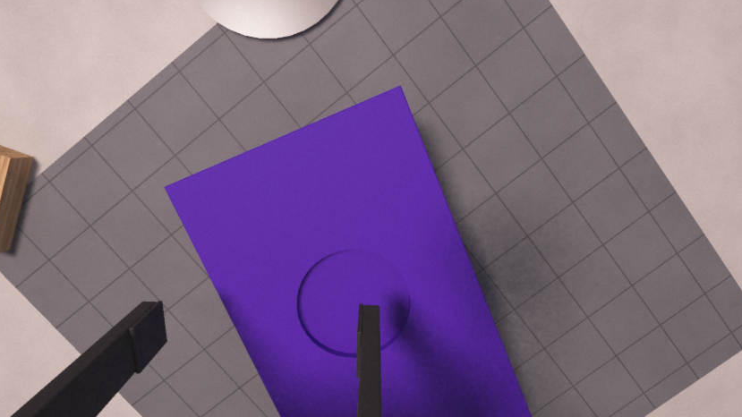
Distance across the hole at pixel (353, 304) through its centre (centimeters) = 4.8 cm
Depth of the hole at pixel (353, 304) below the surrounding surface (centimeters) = 0.4 cm
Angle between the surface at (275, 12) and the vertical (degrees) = 90 degrees
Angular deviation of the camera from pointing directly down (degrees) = 10 degrees
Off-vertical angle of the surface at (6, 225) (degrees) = 0 degrees
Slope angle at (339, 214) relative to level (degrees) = 0 degrees
